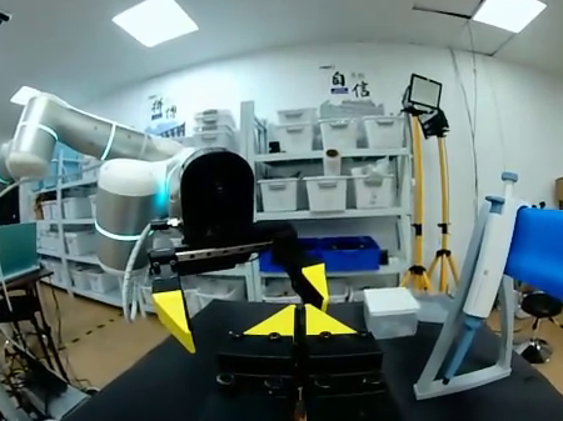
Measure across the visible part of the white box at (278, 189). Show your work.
Physical size ≈ 22.3 cm
Edges: (278, 178), (279, 210)
Apparent size = sqrt((279 - 278)^2 + (210 - 178)^2) = 32 px
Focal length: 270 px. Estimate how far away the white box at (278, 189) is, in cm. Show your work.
Distance from the camera = focal length * physical size / apparent size = 270 * 22.3 / 32 = 188.2 cm
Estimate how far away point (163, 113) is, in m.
2.497
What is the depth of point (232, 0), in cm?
153.2
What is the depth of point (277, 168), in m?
2.289
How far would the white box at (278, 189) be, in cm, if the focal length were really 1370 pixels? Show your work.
Distance from the camera = focal length * physical size / apparent size = 1370 * 22.3 / 32 = 954.7 cm
